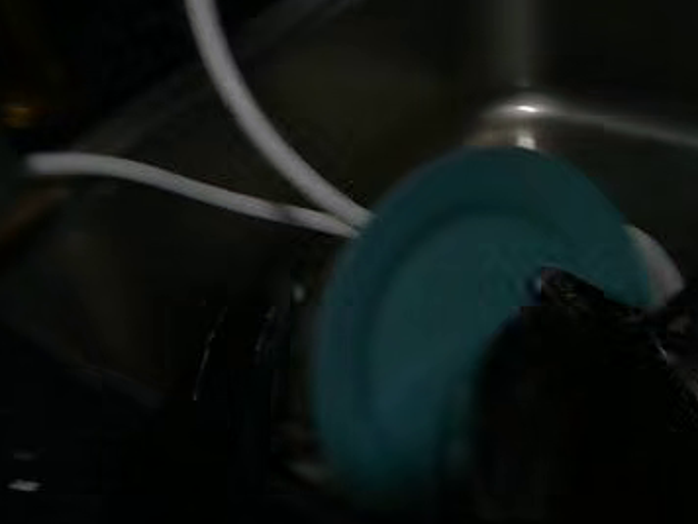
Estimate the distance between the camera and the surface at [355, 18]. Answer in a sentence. The distance between the lens and the surface at [355, 18] is 0.514 meters.
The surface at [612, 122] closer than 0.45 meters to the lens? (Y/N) N.
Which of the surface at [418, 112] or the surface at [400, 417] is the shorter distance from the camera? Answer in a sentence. When the surface at [418, 112] and the surface at [400, 417] are compared by distance to the camera, the closer is the surface at [400, 417].
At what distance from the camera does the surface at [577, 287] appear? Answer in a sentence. The estimated depth of the surface at [577, 287] from the camera is 0.110 meters.
